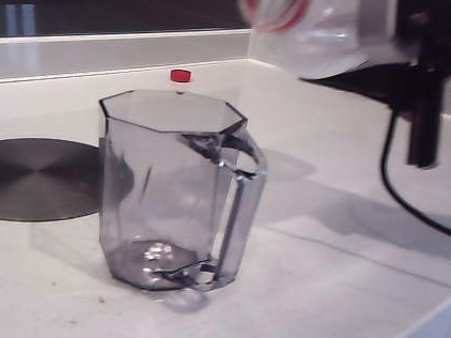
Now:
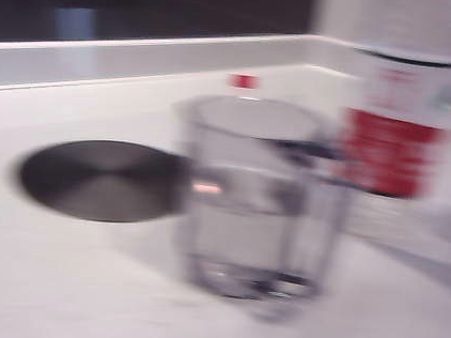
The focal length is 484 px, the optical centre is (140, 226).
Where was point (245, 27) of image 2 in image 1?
[183, 22]
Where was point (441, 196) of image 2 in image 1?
[363, 182]
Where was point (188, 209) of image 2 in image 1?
[105, 204]
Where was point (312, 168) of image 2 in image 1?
[219, 158]
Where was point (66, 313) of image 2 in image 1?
out of view
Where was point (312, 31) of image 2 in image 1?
[250, 25]
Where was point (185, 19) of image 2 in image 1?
[122, 15]
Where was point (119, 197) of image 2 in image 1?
[46, 195]
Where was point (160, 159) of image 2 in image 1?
[92, 156]
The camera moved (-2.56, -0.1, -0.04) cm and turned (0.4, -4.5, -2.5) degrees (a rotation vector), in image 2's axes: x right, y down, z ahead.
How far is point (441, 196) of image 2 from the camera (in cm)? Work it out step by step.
In image 1: (363, 182)
Lens distortion: small
Without the rotation = (363, 182) rotated by (-0.4, 4.5, 2.5) degrees = (413, 195)
Disparity in x = 413 - 441 = -28 px
Pixels from centre = 413 - 140 = 273 px
Depth = (focal length × move right - pixels from centre × move ahead) / disparity = (484 × (-2.56) - 273 × (-0.04)) / (-28) = (-1239.04 - (-10.92)) / (-28) = -1228.12 / (-28) = 43.9 cm
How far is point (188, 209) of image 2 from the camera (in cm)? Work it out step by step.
In image 1: (105, 204)
Lens distortion: small
Without the rotation = (105, 204) rotated by (-0.4, 4.5, 2.5) degrees = (144, 207)
Disparity in x = 144 - 188 = -44 px
Pixels from centre = 144 - 140 = 4 px
Depth = (focal length × move right - pixels from centre × move ahead) / disparity = (484 × (-2.56) - 4 × (-0.04)) / (-44) = (-1239.04 - (-0.16)) / (-44) = -1238.88 / (-44) = 28.2 cm
